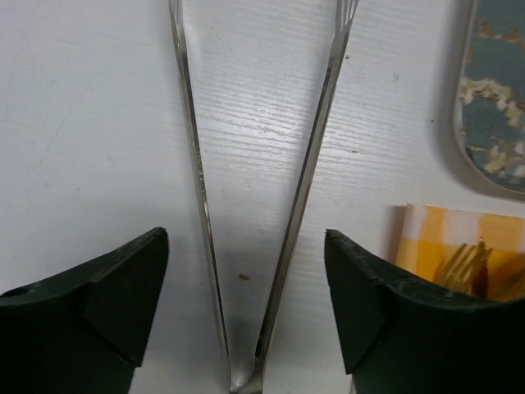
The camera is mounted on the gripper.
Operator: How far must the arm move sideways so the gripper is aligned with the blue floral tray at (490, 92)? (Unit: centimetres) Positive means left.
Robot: -14.9
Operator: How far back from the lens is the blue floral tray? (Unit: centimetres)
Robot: 19.5
